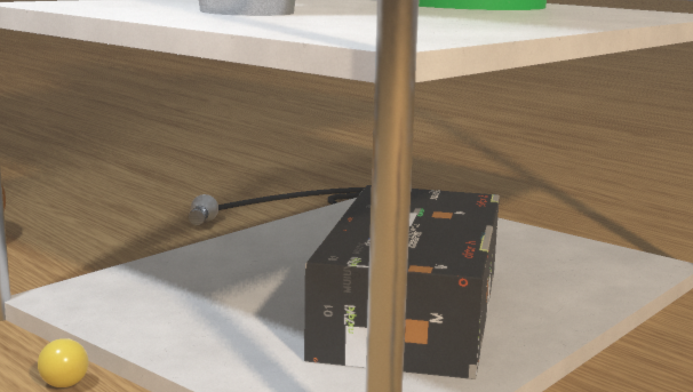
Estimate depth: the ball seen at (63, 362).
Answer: 48.9 centimeters.
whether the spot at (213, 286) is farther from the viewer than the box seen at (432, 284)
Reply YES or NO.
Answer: YES.
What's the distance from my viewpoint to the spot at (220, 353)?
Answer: 51.8 centimeters.
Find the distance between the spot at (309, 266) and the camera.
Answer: 49.5 centimeters.
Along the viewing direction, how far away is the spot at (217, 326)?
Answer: 55.5 centimeters.
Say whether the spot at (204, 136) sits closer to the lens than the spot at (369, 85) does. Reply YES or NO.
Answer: YES.
